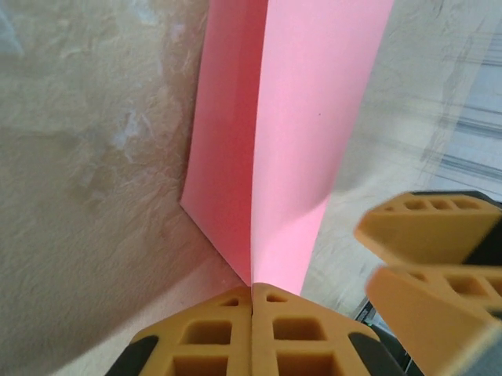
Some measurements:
(1) Robot, is the paper at (298, 133) under 9 centimeters from your finger tips? True or false?
Solution: True.
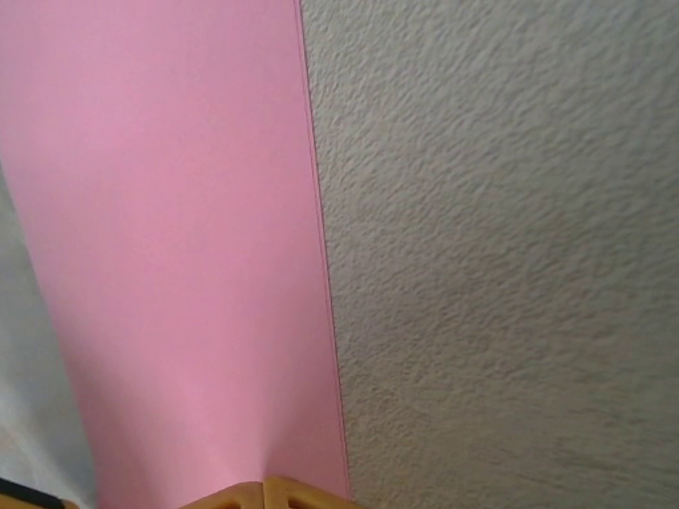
(2) Robot, is the paper at (178, 238) under 11 centimeters from your finger tips? True or false?
Solution: True.
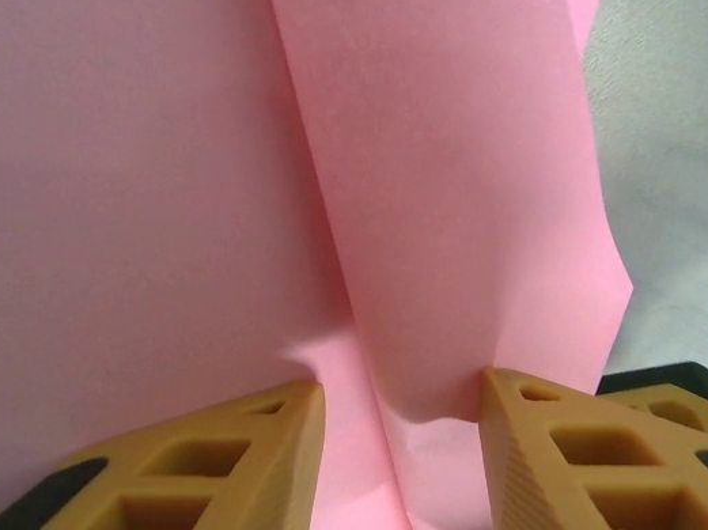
(3) Robot, is the paper at (163, 150) under 10 centimeters from your finger tips? True or false?
Solution: True.
